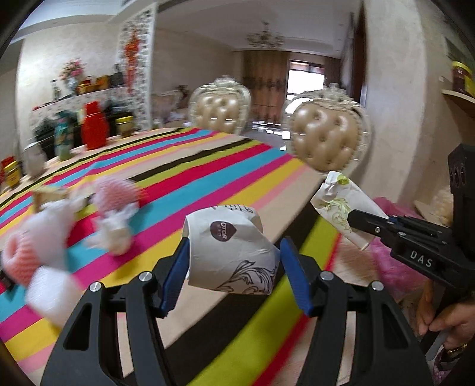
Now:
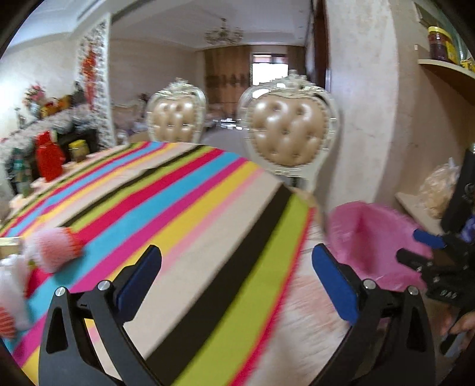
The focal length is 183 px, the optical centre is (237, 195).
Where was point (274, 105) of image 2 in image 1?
[315, 113]
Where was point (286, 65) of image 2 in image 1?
[322, 76]
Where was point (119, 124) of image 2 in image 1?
[155, 111]
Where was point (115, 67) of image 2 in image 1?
[156, 55]
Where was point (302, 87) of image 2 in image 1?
[341, 100]
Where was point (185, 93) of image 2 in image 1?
[231, 90]
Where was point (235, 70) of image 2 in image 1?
[272, 75]
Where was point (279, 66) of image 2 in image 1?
[315, 76]
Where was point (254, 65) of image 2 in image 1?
[290, 72]
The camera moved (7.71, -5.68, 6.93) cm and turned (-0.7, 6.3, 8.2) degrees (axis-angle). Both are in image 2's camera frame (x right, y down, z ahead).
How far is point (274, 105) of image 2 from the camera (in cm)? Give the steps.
Same point in image 1: (315, 113)
Lens distortion: too large to triangulate
Depth ≈ 86.1 cm
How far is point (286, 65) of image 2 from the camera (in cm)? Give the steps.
Same point in image 1: (322, 76)
Lens distortion: too large to triangulate
Depth ≈ 399.5 cm
